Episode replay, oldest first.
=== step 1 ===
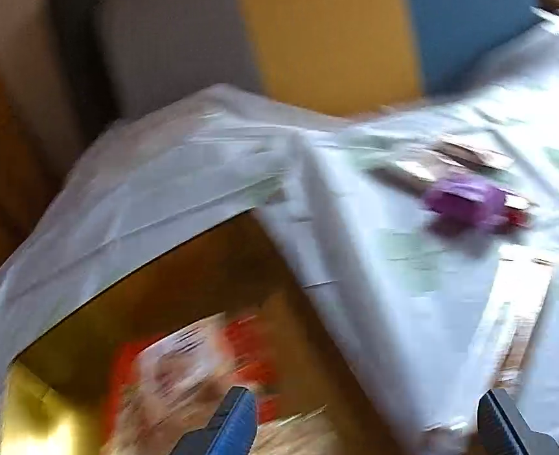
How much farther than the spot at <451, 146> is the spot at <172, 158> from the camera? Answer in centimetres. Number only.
18.6
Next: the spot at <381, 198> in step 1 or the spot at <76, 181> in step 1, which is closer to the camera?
spot at <381, 198> in step 1
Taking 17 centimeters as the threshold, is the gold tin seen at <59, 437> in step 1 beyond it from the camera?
Yes.
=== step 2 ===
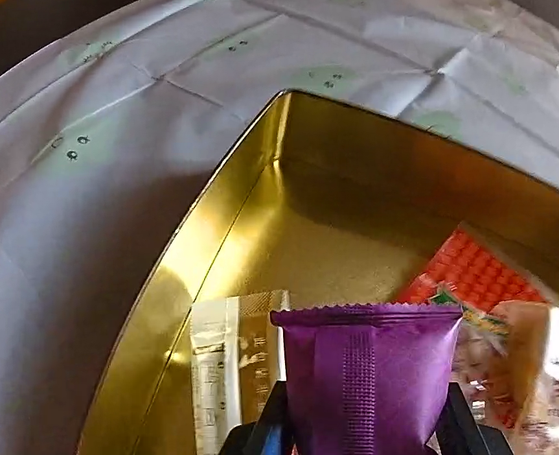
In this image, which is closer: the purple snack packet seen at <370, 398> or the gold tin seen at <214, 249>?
purple snack packet
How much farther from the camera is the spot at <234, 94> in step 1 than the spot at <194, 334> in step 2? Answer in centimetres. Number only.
65.3
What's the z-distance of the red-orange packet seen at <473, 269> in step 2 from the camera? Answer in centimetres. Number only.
18.7
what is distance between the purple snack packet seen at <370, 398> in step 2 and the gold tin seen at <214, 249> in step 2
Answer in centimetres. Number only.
11.7
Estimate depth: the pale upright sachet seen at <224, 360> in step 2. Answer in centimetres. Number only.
15.2
